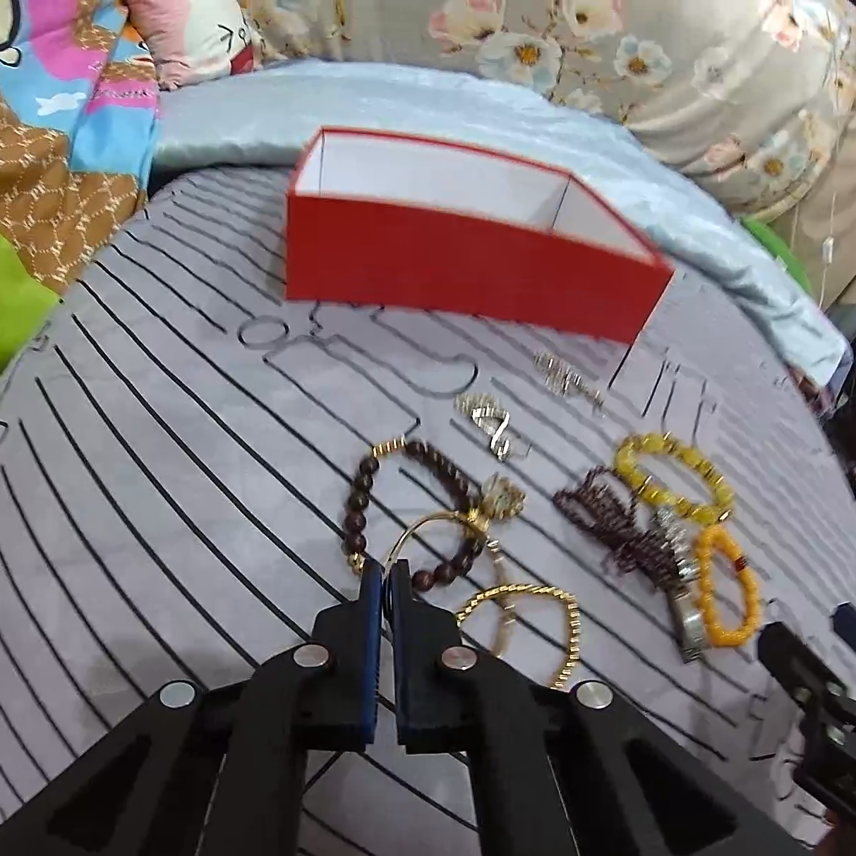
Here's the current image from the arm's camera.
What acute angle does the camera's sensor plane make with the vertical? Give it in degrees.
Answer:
Around 50 deg
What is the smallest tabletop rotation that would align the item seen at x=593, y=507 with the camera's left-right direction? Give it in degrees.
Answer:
Around 46 deg
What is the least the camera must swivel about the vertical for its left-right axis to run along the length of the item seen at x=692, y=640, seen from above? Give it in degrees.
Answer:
Around 79 deg
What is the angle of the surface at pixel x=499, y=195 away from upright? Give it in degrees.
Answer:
Around 5 deg
